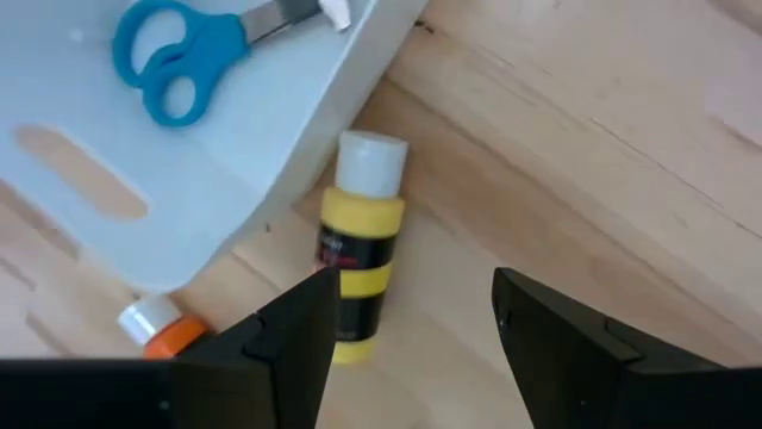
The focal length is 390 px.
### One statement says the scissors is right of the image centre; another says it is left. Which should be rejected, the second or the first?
the first

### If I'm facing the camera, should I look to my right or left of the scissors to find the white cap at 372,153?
left

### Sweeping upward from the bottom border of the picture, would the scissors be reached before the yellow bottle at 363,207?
no

